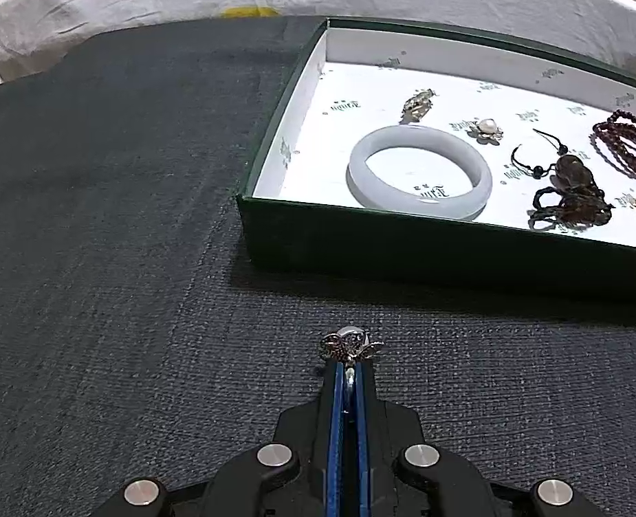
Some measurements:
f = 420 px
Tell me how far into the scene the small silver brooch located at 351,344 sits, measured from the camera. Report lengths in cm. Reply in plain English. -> From the lens, the small silver brooch located at 351,344 is about 13 cm away.
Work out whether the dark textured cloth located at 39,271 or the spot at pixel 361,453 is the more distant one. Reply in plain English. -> For the dark textured cloth located at 39,271 versus the spot at pixel 361,453, the deeper object is the dark textured cloth located at 39,271.
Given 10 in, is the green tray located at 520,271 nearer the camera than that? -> Yes.
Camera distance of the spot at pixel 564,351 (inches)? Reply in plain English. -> The spot at pixel 564,351 is at a depth of 5 in.
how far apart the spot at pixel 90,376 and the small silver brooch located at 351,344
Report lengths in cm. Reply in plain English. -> Measured in 3D, the distance from the spot at pixel 90,376 to the small silver brooch located at 351,344 is 9 cm.
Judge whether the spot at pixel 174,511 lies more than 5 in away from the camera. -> No.
